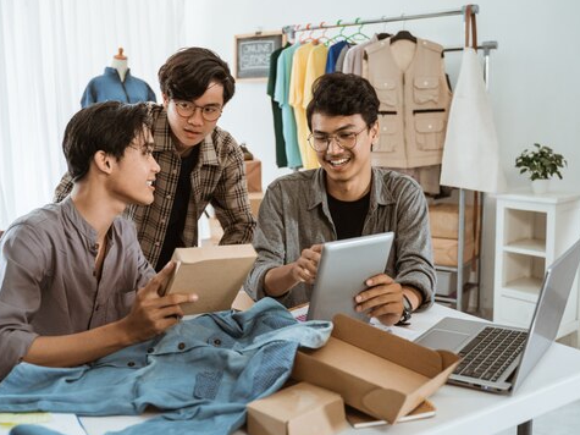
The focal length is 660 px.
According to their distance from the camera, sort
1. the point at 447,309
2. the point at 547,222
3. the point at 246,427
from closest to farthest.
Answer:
the point at 246,427, the point at 447,309, the point at 547,222

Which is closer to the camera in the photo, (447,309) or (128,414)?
(128,414)

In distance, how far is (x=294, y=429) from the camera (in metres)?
1.00

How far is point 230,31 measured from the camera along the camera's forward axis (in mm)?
5446

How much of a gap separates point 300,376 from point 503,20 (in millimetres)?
3425

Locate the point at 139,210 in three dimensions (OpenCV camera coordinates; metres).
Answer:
(-0.53, -0.02, 2.30)

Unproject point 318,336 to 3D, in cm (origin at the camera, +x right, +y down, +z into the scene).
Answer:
(5, 21, 118)

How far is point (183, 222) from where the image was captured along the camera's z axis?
2.41m

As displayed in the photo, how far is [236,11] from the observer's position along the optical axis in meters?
5.38

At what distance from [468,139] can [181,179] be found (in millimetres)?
2001

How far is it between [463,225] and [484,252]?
1.74ft

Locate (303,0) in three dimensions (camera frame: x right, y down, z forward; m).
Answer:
(0.10, -1.61, 4.95)

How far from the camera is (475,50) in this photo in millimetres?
3762

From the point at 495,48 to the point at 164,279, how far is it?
313 cm

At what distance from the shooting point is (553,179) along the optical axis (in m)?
3.94

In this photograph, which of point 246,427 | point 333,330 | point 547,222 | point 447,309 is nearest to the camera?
point 246,427

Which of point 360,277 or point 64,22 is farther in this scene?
point 64,22

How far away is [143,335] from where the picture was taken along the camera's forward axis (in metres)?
1.33

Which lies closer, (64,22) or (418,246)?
(418,246)

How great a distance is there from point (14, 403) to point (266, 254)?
3.15 feet

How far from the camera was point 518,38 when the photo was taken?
3965mm

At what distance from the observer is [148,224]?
7.63 feet

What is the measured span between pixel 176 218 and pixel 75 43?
2.30 meters
